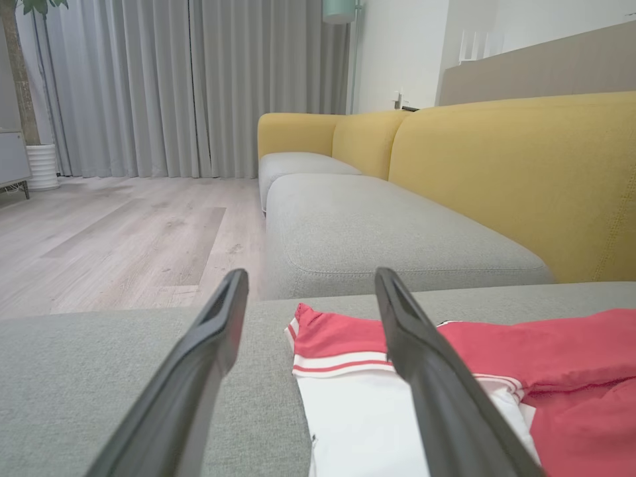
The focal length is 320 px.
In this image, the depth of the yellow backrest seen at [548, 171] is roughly 0.73 metres.
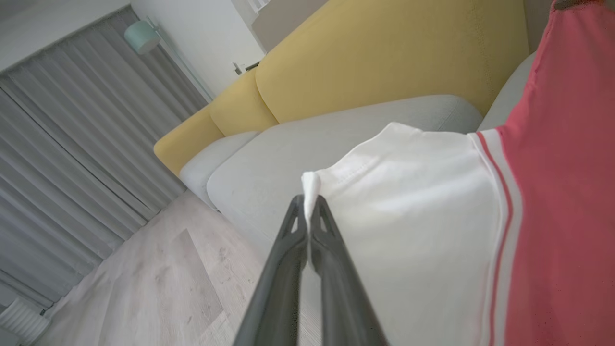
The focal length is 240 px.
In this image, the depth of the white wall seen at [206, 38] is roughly 1.92 metres.
